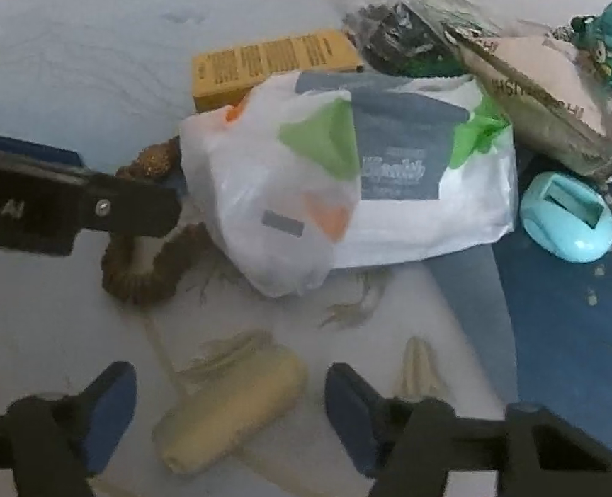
Operator: Could you check which is nearer to the camera, the silver packet at [542, 103] or the spot at pixel [48, 31]?
Options: the spot at pixel [48, 31] | the silver packet at [542, 103]
Robot: the silver packet at [542, 103]
Operator: The teal holder at [566, 214] — depth?
Options: 10.9 cm | 4.1 cm | 6.7 cm | 17.8 cm
Robot: 17.8 cm
Operator: If I drew a straight line from the silver packet at [542, 103] to the teal holder at [566, 214], how long would it be?
Options: 4.1 cm | 2.7 cm
Robot: 4.1 cm
Operator: From this vantage point, how far off is the cream roll at [229, 418]?
Options: 28.1 cm | 4.3 cm | 15.0 cm | 8.0 cm
Robot: 15.0 cm
Operator: Let me know the depth of the spot at pixel [598, 23].
Options: 18.2 cm | 60.4 cm | 40.5 cm | 27.1 cm
Robot: 18.2 cm
Operator: How far back from the lens is the spot at pixel [345, 107]?
Options: 15.6 cm | 10.6 cm
Robot: 15.6 cm
